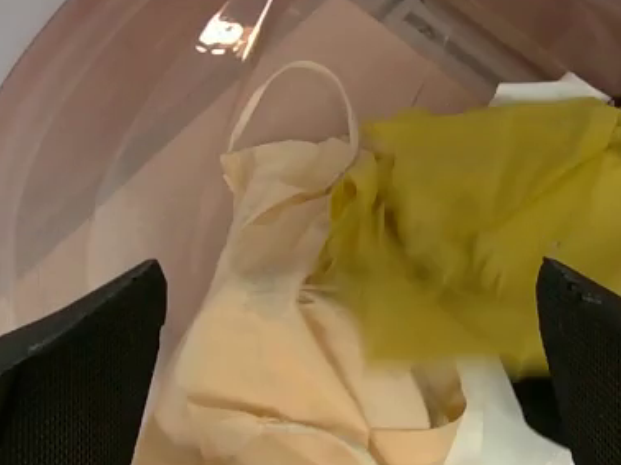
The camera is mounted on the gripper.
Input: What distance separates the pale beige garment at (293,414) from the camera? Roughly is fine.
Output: 29 centimeters from the camera.
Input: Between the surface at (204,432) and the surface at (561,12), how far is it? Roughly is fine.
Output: The distance is about 28 centimeters.
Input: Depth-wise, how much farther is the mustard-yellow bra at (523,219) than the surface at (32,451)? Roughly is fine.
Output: 15 centimeters, approximately.
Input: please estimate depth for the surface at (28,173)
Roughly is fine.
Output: It's 31 centimeters away.
